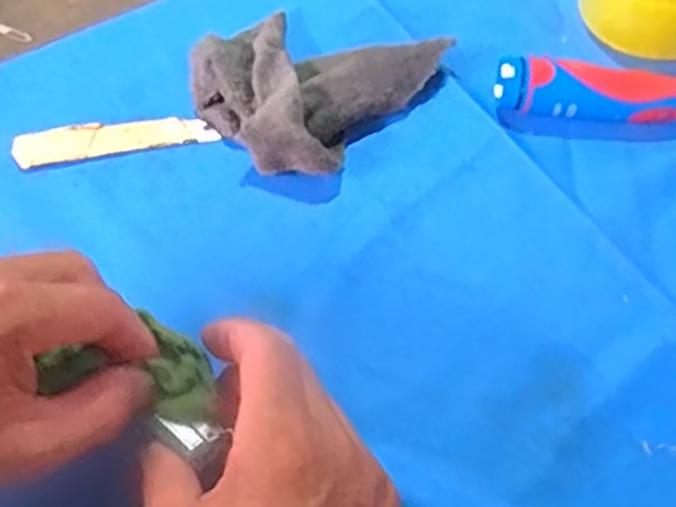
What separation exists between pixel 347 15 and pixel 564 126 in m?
0.16

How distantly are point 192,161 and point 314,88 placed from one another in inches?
3.18

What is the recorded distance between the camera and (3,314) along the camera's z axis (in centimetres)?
26.8

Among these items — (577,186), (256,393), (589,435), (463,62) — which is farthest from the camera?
(463,62)

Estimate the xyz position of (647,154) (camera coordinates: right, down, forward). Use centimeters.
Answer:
(18.0, -5.7, 45.5)

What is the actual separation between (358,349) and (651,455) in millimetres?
142

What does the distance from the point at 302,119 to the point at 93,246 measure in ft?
0.43

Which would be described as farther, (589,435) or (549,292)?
(549,292)

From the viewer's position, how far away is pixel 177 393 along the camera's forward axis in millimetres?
331

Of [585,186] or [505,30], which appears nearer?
[585,186]

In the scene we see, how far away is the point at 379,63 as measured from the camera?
46.7 centimetres

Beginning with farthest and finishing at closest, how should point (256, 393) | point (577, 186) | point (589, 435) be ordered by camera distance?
point (577, 186)
point (589, 435)
point (256, 393)

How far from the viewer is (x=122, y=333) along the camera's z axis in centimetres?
31.1

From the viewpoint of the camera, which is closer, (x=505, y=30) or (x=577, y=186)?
(x=577, y=186)

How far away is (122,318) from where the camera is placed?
0.30 meters

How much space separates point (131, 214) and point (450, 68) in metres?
0.21

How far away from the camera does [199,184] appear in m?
0.44

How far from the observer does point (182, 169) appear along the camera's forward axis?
44.3cm

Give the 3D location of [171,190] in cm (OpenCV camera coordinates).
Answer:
(-9.1, -3.5, 43.5)

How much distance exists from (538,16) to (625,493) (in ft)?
1.07

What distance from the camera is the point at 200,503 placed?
11.35 inches

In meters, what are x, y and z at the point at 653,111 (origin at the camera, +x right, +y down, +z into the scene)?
(0.185, -0.083, 0.462)

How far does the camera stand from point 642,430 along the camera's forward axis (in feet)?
1.18
